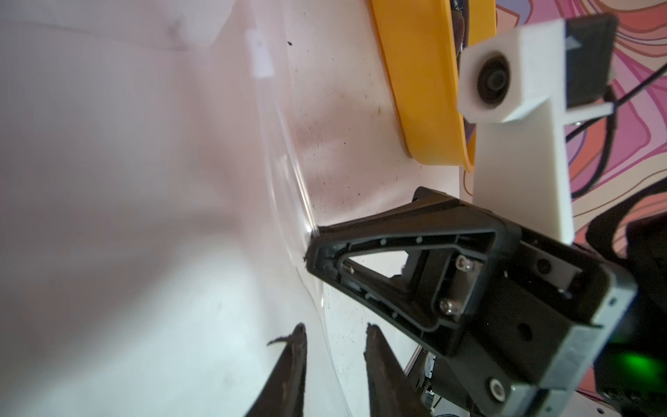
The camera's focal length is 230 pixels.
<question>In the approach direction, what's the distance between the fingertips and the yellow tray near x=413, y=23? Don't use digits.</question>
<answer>nineteen centimetres</answer>
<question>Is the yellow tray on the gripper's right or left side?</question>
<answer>right</answer>
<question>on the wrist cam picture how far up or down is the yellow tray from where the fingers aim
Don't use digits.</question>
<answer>up thirteen centimetres</answer>
